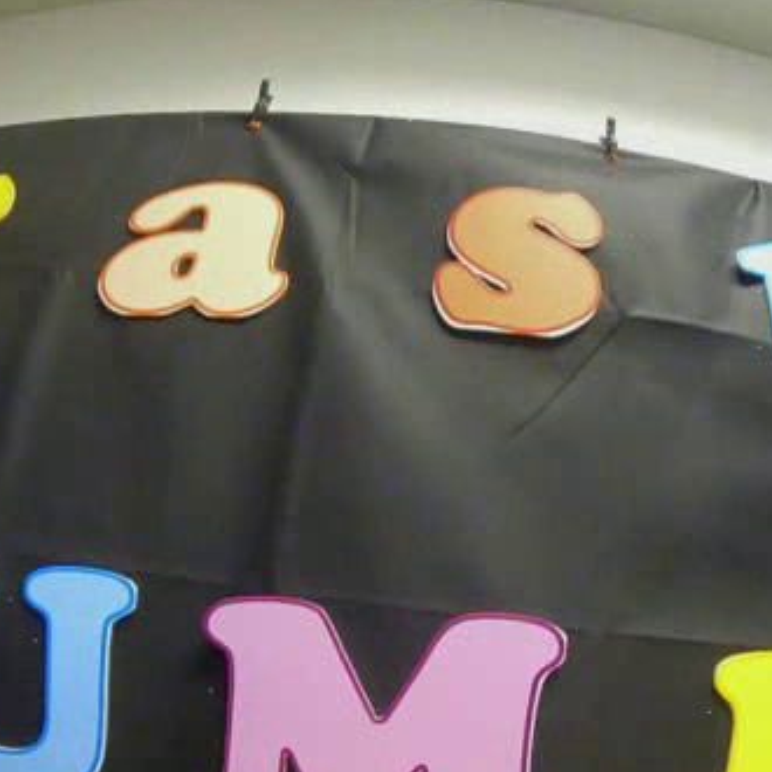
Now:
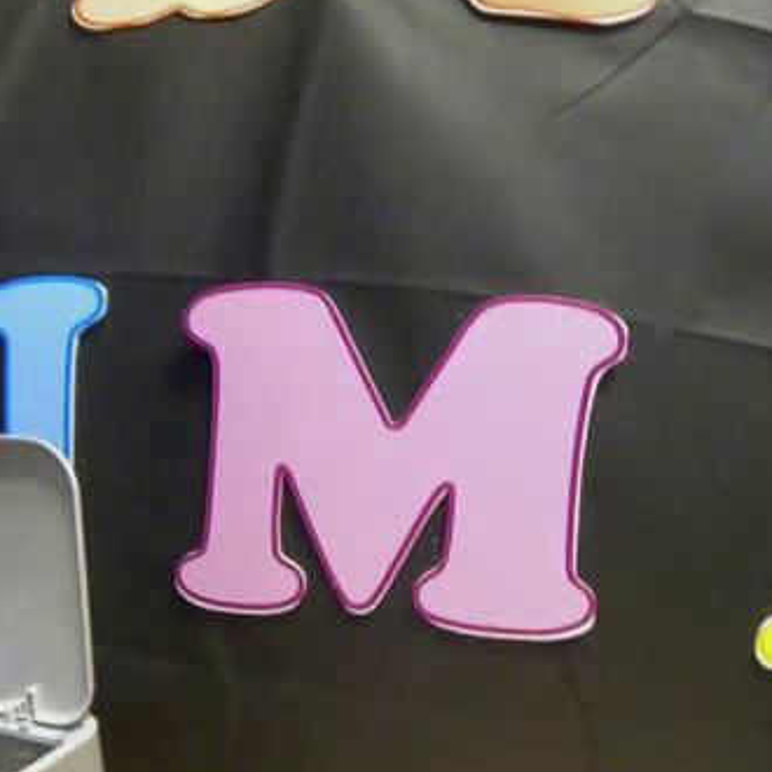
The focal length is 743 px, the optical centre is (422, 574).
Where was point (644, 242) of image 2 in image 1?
[583, 554]
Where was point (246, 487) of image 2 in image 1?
[256, 764]
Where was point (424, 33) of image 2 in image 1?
[402, 349]
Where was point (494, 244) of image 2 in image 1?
[459, 564]
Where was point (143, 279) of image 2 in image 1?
[168, 579]
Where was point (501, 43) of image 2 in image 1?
[466, 359]
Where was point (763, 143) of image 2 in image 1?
[684, 449]
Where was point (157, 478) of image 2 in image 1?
[181, 750]
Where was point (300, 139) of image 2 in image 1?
[300, 460]
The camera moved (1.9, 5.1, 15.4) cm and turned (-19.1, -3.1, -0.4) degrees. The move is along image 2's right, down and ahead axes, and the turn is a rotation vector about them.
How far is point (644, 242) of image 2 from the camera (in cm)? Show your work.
In image 1: (583, 554)
Lens distortion: too large to triangulate
Depth by eye ≈ 56.2 cm
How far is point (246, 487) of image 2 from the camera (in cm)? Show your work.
In image 1: (256, 764)
Lens distortion: too large to triangulate
Depth by eye ≈ 62.1 cm
